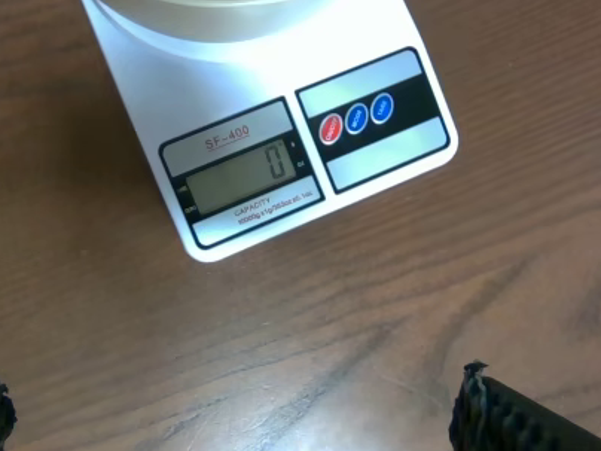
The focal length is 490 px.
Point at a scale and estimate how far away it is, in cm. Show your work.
Location: (292, 119)
Endpoints: (136, 128), (409, 14)
Size in pixels = sqrt((409 - 136)**2 + (128 - 14)**2) = 296 px
Actual size ~ 14.9 cm
Distance = focal length * actual size / size in pixels = 490 * 14.9 / 296 = 24.7 cm
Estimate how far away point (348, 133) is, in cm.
24.0
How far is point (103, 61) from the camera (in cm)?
25.4
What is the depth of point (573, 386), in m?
0.251
